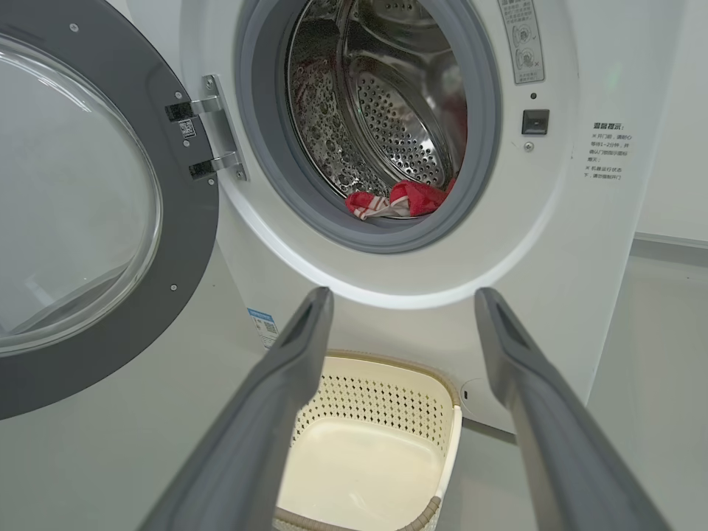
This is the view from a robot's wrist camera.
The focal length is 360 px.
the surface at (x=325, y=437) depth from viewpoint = 54.8 centimeters
